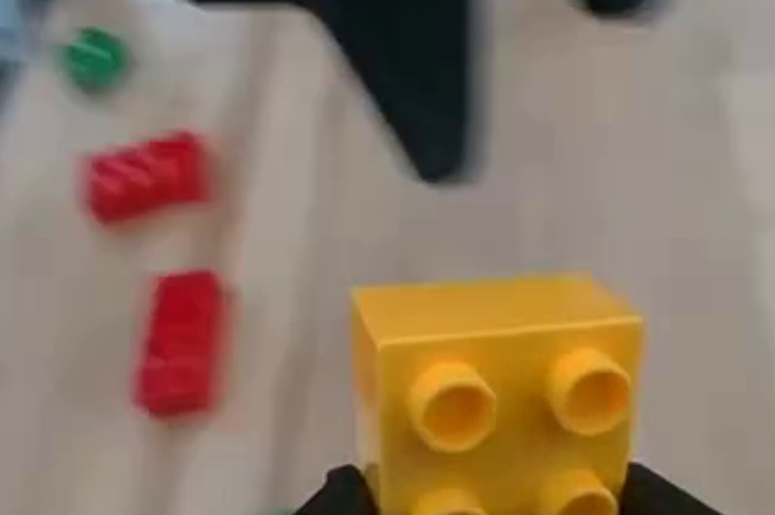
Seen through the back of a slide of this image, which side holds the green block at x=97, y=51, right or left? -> right
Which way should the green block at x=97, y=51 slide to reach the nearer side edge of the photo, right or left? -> left
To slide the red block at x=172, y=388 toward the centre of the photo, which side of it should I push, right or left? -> left
